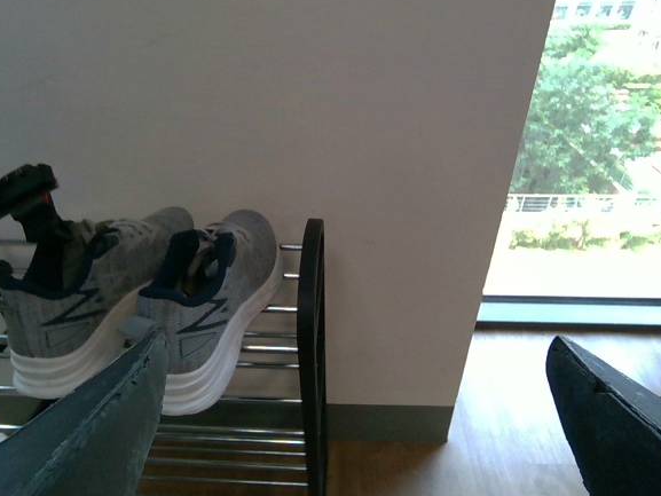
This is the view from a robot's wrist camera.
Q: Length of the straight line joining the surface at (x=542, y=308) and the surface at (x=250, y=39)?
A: approx. 1165 millimeters
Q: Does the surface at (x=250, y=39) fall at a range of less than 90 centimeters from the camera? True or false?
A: true
